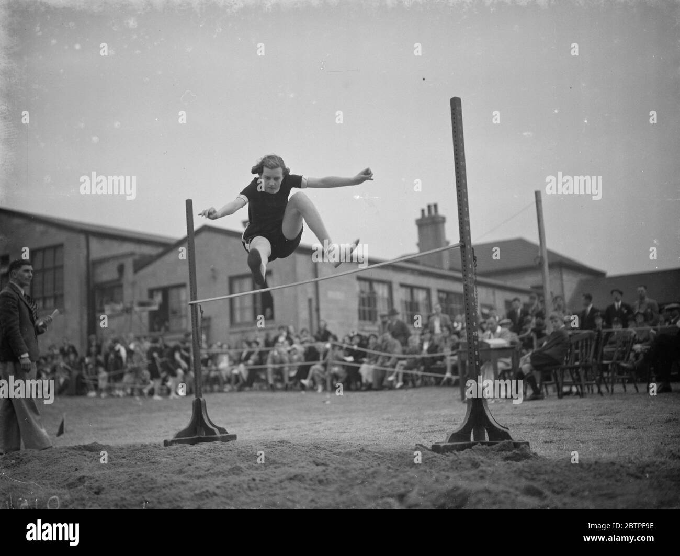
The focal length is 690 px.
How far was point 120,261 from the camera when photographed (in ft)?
84.2

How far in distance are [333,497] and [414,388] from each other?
398 inches

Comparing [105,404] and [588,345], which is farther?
[105,404]

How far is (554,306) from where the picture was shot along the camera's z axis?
1162cm

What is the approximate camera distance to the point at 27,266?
22.7 ft

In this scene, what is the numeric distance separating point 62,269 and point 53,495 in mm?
22960

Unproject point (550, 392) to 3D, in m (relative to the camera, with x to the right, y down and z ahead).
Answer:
(3.56, 1.93, 11.64)

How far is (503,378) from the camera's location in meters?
11.2

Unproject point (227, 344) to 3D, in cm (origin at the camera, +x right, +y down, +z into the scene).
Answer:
(-318, 190, 1950)

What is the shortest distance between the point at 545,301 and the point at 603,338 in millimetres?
1336

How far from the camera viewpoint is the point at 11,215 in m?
20.1

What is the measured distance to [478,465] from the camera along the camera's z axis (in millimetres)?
4527

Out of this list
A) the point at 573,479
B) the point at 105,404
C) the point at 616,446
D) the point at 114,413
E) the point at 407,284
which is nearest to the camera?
the point at 573,479

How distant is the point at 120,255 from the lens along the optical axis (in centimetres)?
2591

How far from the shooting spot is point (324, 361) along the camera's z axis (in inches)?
585

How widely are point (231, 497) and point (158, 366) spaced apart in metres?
13.8

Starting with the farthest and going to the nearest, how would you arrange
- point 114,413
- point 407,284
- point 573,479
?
point 407,284
point 114,413
point 573,479

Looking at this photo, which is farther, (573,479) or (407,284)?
(407,284)

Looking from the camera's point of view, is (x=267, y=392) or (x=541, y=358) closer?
(x=541, y=358)

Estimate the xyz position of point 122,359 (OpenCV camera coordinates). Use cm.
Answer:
(-612, 230, 1938)

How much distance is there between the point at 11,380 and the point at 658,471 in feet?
18.7

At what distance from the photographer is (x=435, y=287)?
24.5 meters
